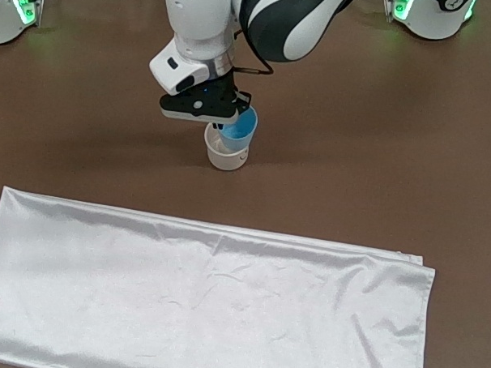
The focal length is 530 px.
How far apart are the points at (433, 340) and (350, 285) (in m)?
0.183
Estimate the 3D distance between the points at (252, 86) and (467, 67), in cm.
49.7
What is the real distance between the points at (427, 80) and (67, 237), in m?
0.872
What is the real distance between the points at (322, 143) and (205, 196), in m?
0.283
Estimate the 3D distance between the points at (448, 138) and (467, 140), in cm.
4.0
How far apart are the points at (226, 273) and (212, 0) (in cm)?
55.8
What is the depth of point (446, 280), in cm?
106.1
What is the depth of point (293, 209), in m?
1.112
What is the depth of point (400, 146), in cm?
116.4
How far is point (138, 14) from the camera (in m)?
1.286
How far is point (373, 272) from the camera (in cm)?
104.4
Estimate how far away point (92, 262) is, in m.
1.086
